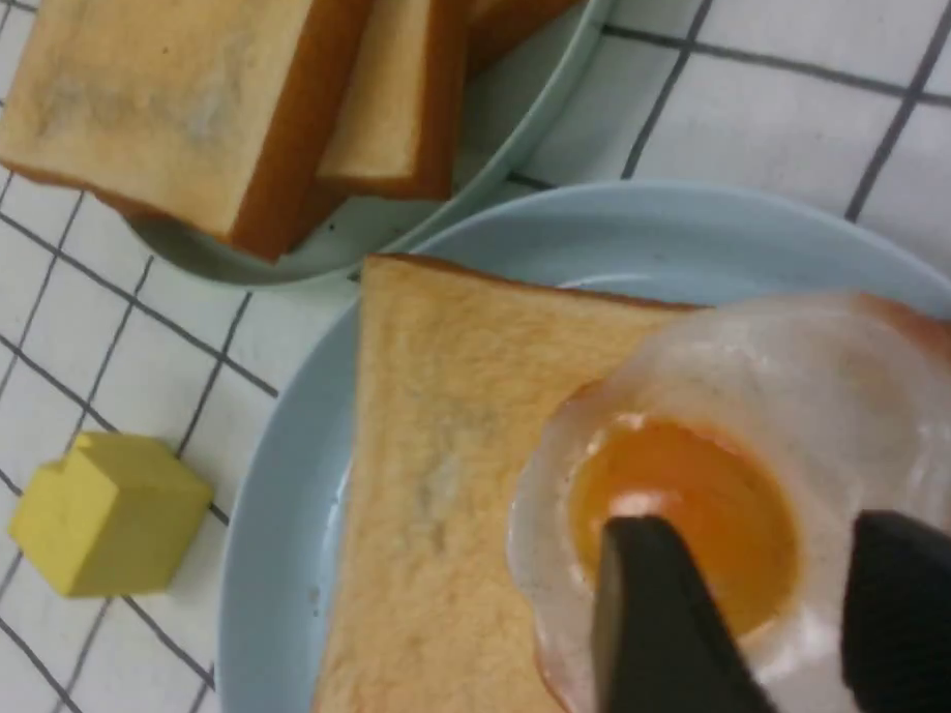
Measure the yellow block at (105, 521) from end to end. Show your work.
Real size: about 5.1 cm
Endpoints: (66, 596), (148, 439)
Apparent size = sqrt((148 - 66)^2 + (596 - 439)^2) = 177 px
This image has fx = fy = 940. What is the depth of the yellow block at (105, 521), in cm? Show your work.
Distance from the camera = focal length * real size / apparent size = 940 * 5.1 / 177 = 27.1 cm
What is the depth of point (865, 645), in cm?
11.2
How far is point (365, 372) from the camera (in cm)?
21.1
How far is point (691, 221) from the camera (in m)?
0.19
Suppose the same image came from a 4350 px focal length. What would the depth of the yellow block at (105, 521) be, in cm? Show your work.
Distance from the camera = focal length * real size / apparent size = 4350 * 5.1 / 177 = 125.3 cm
